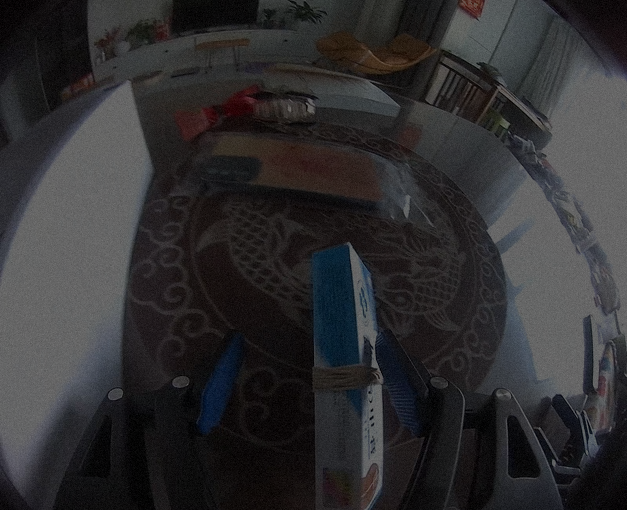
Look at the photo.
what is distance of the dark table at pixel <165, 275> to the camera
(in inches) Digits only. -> 5.8
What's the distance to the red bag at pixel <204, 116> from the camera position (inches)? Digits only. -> 8.2
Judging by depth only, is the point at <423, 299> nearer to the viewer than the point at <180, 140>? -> yep
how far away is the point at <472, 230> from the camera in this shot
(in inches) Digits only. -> 9.0
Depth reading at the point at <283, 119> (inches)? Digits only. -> 9.1
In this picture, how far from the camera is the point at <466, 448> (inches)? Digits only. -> 4.7
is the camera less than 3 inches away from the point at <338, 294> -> nope
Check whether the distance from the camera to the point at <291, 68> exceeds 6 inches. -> yep
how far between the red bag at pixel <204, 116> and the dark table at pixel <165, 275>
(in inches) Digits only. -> 7.3
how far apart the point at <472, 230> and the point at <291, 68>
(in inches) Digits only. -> 14.1
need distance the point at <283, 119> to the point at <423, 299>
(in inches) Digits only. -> 9.1
